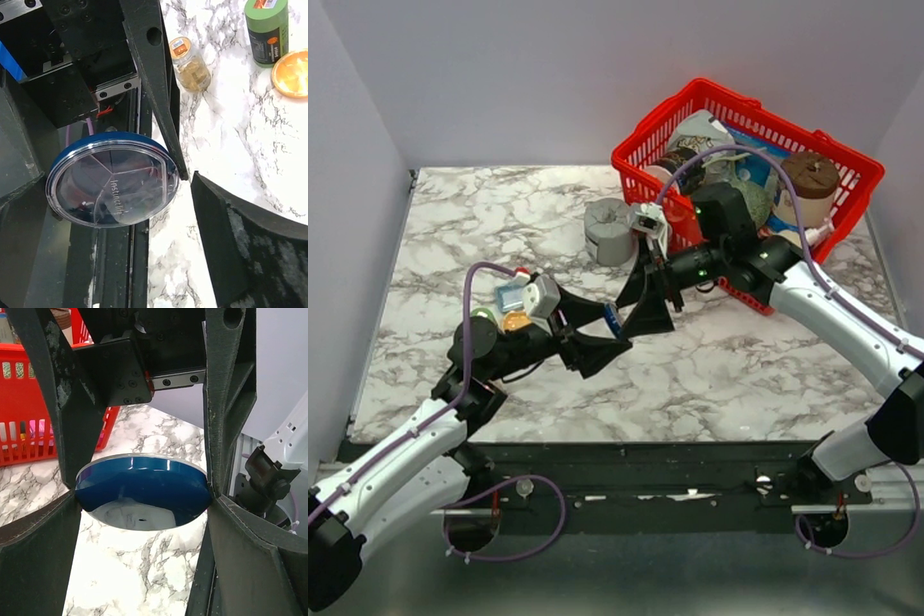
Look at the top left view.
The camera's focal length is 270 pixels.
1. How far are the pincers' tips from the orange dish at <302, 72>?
approx. 35.6 cm
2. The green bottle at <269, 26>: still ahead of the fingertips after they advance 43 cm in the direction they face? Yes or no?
no
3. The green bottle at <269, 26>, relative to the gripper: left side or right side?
right
